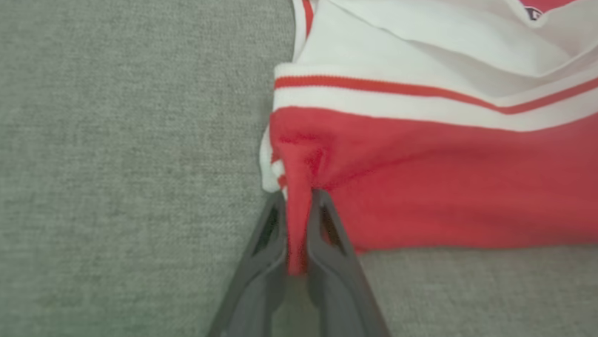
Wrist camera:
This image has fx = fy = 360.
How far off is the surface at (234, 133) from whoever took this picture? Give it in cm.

It's roughly 12 centimeters from the lens.

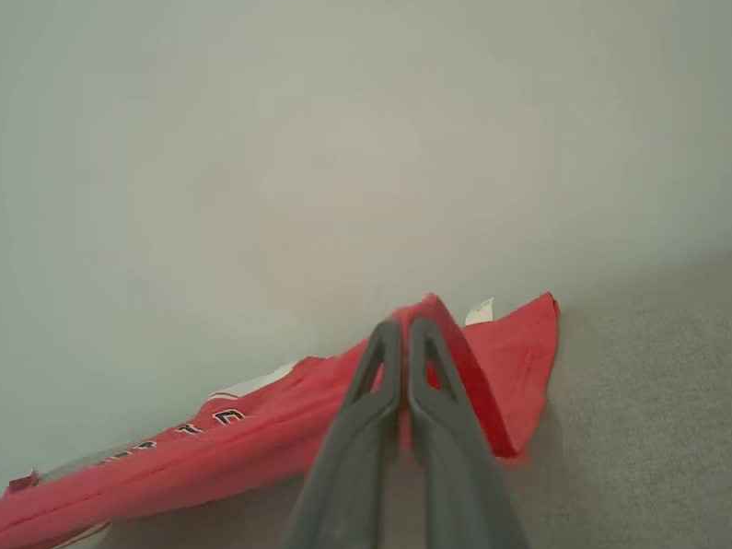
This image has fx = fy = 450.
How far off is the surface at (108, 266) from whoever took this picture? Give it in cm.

It's roughly 62 centimeters from the lens.

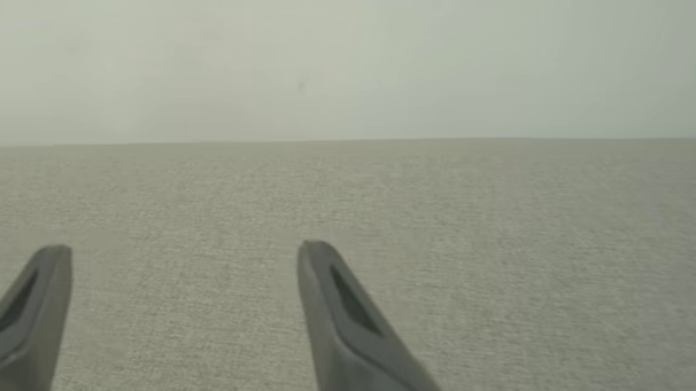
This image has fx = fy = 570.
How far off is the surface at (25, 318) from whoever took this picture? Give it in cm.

It's roughly 8 centimeters from the lens.

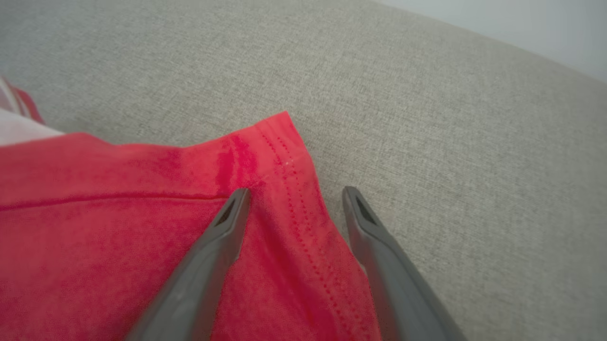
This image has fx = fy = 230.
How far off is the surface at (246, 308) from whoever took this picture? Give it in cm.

It's roughly 9 centimeters from the lens.

